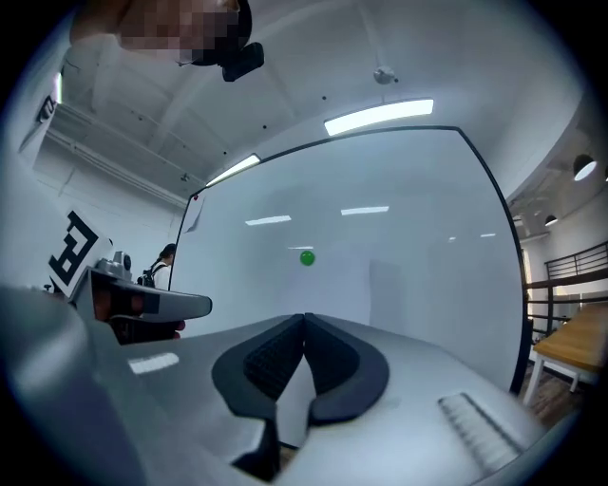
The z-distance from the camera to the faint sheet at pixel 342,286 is 26.2 centimetres.
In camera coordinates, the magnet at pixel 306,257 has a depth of 30.3 centimetres.
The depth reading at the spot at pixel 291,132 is 199.9 centimetres.
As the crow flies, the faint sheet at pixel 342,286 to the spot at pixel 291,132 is 256.2 centimetres.
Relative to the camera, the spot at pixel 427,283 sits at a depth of 20.8 centimetres.
